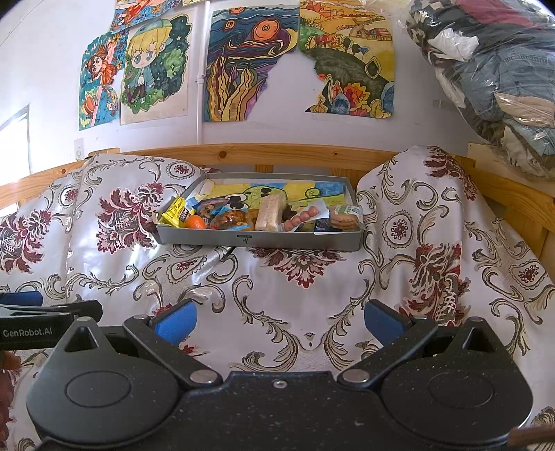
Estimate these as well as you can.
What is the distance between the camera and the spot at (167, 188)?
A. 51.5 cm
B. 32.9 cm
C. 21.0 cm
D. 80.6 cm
A
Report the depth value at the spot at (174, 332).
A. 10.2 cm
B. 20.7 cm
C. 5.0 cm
A
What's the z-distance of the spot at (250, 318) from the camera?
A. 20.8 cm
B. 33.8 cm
B
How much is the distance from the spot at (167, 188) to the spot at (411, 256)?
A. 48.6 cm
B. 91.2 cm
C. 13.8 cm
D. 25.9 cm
A
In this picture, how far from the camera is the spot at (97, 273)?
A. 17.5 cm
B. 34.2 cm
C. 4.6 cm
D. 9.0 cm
B
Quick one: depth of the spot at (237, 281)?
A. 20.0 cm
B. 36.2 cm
B
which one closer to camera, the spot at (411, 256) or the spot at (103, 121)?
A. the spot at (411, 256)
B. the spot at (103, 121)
A
